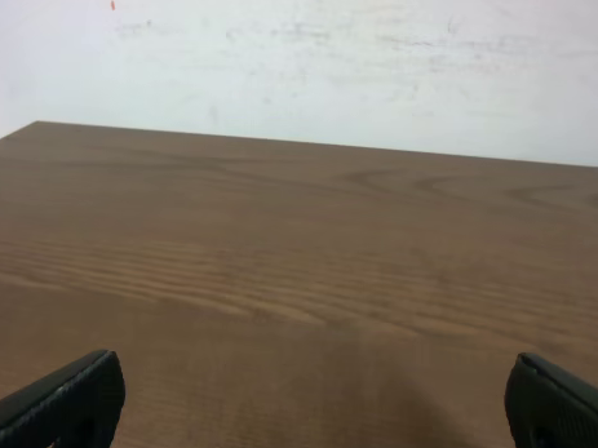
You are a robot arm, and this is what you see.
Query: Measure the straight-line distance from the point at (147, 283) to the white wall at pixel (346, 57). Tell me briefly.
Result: 409 millimeters or so.
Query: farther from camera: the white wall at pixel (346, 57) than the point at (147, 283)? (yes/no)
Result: Yes
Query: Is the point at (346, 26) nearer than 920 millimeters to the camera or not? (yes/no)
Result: Yes
